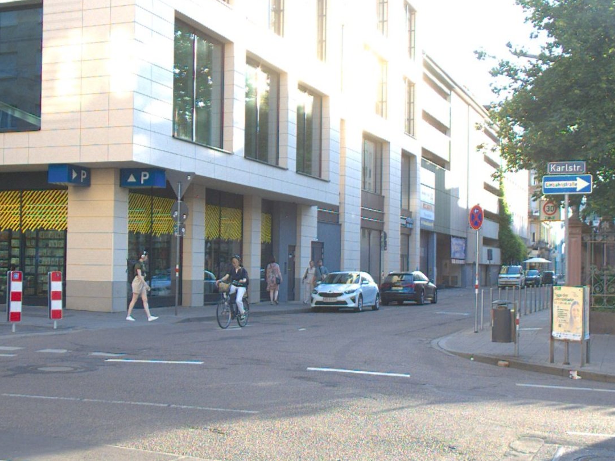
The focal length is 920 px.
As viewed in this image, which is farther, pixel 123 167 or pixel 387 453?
pixel 123 167

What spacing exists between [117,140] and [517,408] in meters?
15.3

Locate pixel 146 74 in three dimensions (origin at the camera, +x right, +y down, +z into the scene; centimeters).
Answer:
(-422, -390, 2390)

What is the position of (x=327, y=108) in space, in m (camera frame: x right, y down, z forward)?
(0.83, -4.85, 38.48)

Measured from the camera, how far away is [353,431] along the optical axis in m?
8.73

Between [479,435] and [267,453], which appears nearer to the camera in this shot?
[267,453]

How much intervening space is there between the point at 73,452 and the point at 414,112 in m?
52.9

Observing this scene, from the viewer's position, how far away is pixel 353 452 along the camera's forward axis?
7.67 m

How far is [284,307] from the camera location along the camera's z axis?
36296 mm

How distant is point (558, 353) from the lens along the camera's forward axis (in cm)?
1823

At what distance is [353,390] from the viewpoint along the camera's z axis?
1180cm

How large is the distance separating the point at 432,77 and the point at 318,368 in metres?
51.9

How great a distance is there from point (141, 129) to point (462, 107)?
54.3m

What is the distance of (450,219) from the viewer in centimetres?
7032

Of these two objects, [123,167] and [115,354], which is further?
[123,167]

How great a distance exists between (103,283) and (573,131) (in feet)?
42.1

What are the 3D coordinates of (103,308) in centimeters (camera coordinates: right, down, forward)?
(-562, 205, 2501)

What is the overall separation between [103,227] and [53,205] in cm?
207

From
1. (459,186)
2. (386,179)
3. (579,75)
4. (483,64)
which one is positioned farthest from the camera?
(459,186)

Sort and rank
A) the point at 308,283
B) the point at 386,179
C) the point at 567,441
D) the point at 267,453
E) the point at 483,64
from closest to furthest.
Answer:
the point at 267,453, the point at 567,441, the point at 483,64, the point at 308,283, the point at 386,179

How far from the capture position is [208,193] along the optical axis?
30.9m

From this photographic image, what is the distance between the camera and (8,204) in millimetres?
26751

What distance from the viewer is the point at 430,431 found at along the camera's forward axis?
28.8 ft
